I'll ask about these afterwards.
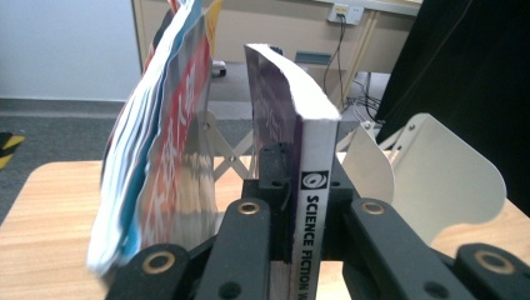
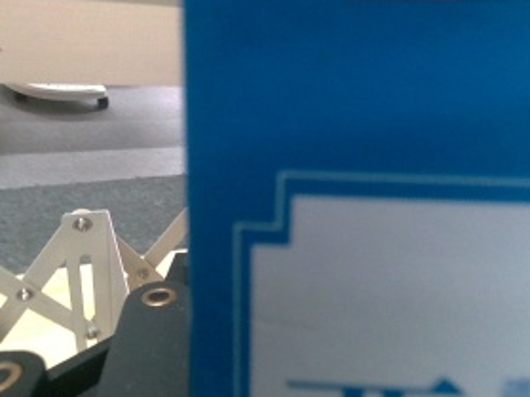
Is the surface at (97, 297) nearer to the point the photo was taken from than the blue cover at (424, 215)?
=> no
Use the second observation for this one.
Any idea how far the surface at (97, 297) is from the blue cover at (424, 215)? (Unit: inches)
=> 9.8 inches
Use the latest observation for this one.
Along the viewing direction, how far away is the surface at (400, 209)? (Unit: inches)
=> 1.8 inches
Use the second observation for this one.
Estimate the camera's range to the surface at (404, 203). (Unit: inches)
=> 1.7 inches
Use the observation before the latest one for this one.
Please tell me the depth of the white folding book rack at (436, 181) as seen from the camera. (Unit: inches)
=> 13.5 inches
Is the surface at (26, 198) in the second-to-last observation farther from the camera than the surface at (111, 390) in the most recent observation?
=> yes
